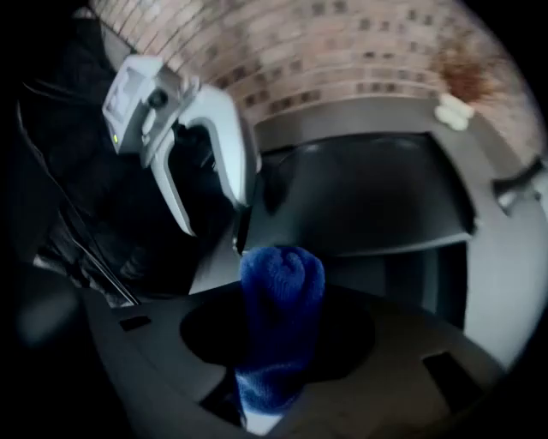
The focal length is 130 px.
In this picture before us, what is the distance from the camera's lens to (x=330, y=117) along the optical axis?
0.917 feet

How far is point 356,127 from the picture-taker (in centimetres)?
23.4

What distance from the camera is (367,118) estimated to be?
231mm

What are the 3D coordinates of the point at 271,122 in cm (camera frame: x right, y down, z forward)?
(-1.1, -32.6, 38.2)

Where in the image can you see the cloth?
(281, 300)

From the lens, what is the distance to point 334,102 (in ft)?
1.006

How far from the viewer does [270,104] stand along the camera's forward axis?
0.443m

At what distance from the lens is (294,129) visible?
314mm

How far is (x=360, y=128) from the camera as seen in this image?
22.8 cm

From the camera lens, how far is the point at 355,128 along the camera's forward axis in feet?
0.766
